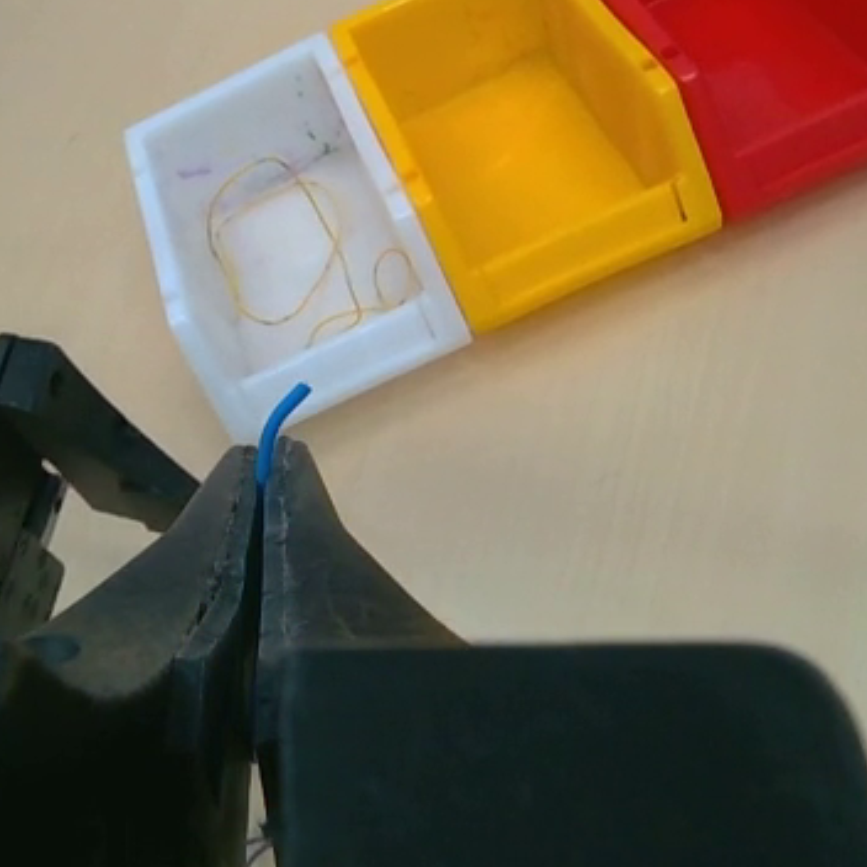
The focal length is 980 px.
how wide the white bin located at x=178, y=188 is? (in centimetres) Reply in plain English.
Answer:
Width-wise, the white bin located at x=178, y=188 comes in at 11.8 cm.
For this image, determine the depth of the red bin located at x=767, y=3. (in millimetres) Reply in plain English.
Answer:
In this image, the depth of the red bin located at x=767, y=3 is roughly 505 mm.
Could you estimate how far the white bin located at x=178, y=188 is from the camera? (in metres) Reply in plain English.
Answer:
Measured from the camera, the white bin located at x=178, y=188 is 0.535 m away.
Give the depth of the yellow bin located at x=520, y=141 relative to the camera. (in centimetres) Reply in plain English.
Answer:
In camera coordinates, the yellow bin located at x=520, y=141 has a depth of 51.7 cm.
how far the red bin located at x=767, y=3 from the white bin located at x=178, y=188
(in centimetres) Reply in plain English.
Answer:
In the real scene, the red bin located at x=767, y=3 and the white bin located at x=178, y=188 are separated by 32.6 cm, point to point.
